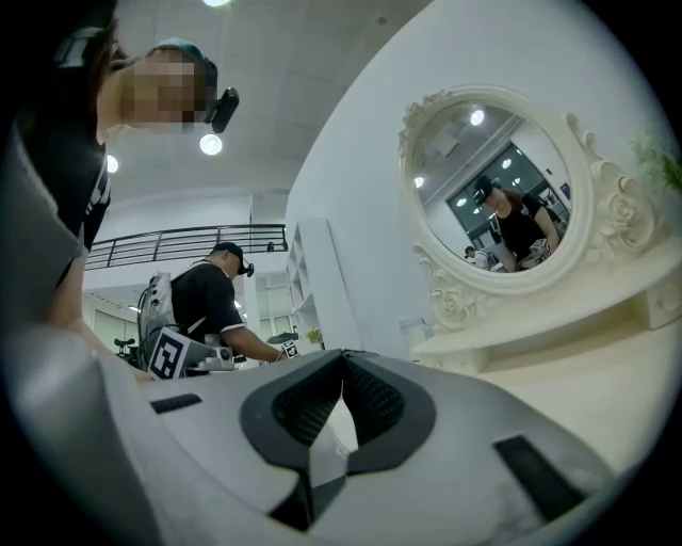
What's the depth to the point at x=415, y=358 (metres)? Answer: Estimated at 0.510 m.
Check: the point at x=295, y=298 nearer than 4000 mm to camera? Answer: Yep
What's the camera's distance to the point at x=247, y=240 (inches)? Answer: Close to 143.2 in.
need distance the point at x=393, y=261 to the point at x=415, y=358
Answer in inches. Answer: Roughly 16.8 in in a straight line.
